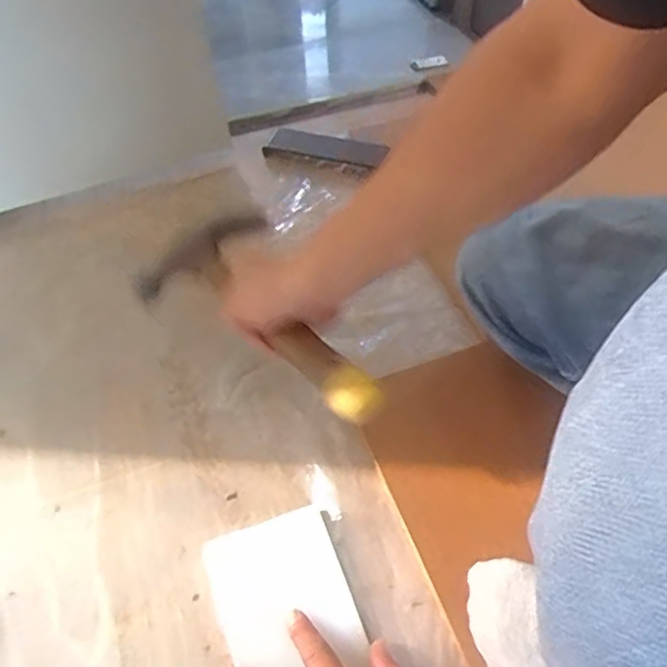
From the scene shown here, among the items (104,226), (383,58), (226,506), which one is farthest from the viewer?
(383,58)

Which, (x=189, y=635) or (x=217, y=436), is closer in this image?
(x=189, y=635)

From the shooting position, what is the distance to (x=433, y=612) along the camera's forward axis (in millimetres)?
504

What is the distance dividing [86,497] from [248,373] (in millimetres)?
193

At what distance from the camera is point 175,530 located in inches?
22.10

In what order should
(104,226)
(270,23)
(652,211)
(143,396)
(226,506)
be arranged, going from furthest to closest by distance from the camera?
(270,23), (104,226), (143,396), (226,506), (652,211)

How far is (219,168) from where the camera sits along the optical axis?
918mm

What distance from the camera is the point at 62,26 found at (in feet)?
2.060

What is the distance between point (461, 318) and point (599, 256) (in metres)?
0.243

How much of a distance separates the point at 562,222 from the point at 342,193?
42.1cm

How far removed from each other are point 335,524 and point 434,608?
11.2 cm

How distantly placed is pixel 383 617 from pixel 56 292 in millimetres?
542

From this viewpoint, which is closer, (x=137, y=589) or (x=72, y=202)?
(x=137, y=589)

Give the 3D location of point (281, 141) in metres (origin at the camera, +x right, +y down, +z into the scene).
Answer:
(-0.075, -0.282, 0.936)

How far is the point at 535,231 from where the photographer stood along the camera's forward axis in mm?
515

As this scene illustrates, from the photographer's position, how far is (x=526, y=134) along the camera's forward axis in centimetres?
38.9

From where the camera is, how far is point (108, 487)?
0.593 meters

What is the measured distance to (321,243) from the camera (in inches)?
19.63

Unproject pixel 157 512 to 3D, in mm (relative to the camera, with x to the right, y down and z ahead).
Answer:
(-160, 165, 574)

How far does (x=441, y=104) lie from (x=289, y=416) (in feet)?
1.109

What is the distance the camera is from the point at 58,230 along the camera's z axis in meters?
0.835

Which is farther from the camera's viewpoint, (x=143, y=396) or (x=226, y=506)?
(x=143, y=396)

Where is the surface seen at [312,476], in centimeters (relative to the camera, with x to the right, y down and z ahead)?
(-2.0, 13.6, 58.8)
